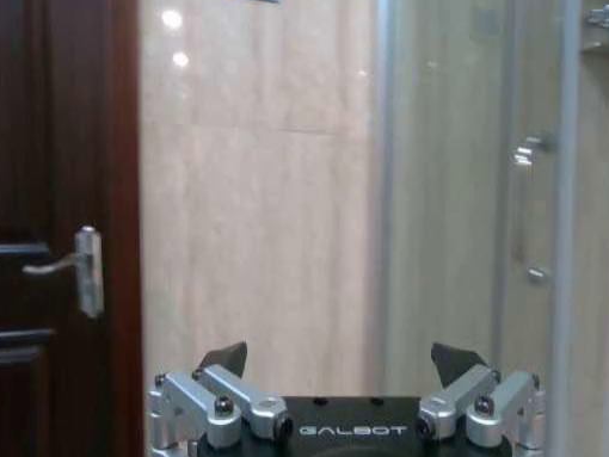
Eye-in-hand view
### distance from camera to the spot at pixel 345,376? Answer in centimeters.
94.9

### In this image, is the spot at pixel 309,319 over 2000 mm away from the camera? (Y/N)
N

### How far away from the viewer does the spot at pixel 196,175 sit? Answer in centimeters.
83.5

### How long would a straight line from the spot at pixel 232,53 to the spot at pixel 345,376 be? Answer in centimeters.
61.9

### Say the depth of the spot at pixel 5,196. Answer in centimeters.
84.7

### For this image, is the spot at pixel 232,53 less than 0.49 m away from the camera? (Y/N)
N

